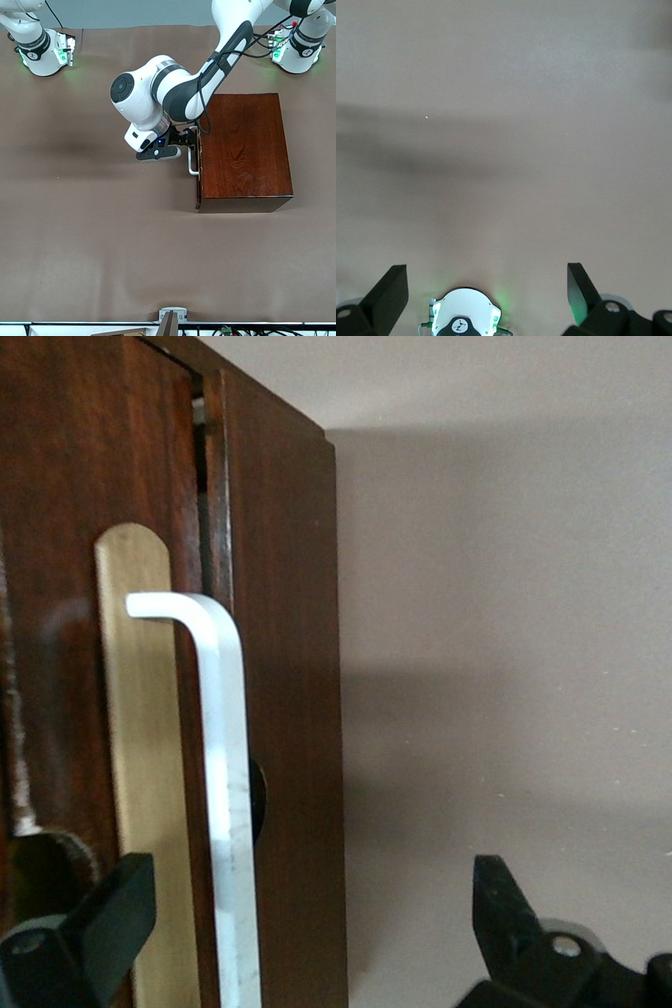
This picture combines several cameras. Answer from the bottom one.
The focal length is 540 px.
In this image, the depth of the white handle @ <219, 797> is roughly 152 mm.
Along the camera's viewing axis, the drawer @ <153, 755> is 168 mm out.
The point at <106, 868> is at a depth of 153 mm.
